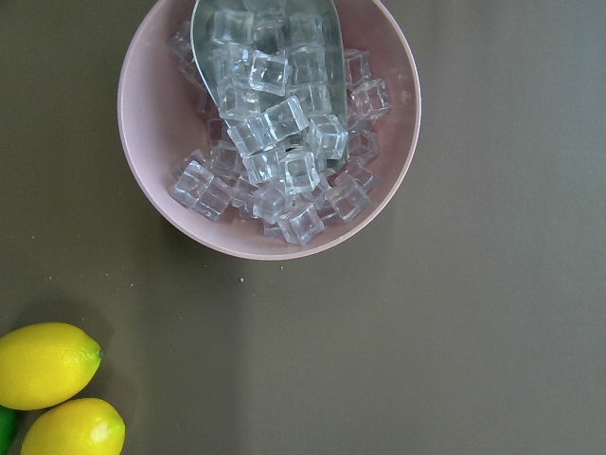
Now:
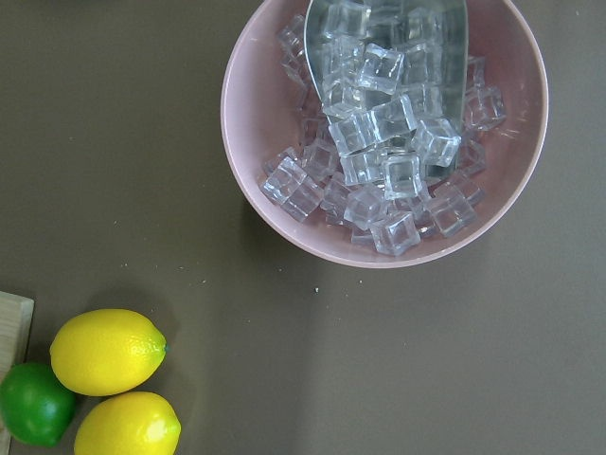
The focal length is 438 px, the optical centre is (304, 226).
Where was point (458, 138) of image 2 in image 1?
[345, 133]
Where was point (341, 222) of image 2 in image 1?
[254, 216]
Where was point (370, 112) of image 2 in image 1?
[264, 114]
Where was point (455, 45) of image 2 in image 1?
[333, 44]
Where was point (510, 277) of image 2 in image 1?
[414, 247]
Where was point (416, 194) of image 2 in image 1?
[313, 187]
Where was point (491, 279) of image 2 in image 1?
[398, 251]
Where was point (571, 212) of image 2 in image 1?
[461, 184]
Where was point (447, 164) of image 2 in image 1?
[340, 156]
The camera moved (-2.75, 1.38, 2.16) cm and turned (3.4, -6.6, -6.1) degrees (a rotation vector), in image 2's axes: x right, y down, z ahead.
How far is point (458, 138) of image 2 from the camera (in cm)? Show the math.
Same point in image 1: (345, 133)
Lens distortion: small
Without the rotation = (345, 133) rotated by (-3.4, 6.6, 6.1) degrees = (404, 166)
Parallax in x = 404 - 458 = -54 px
Pixels from centre = 404 - 304 = 100 px
Depth = (focal length * move right - pixels from centre * move ahead) / parallax = (438 * (-2.75) - 100 * 2.16) / (-54) = (-1204.5 - 216) / (-54) = -1420.5 / (-54) = 26.3 cm
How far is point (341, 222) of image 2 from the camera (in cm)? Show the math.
Same point in image 1: (254, 216)
Lens distortion: small
Without the rotation = (254, 216) rotated by (-3.4, 6.6, 6.1) degrees = (305, 239)
Parallax in x = 305 - 341 = -36 px
Pixels from centre = 305 - 304 = 1 px
Depth = (focal length * move right - pixels from centre * move ahead) / parallax = (438 * (-2.75) - 1 * 2.16) / (-36) = (-1204.5 - 2.16) / (-36) = -1206.66 / (-36) = 33.5 cm
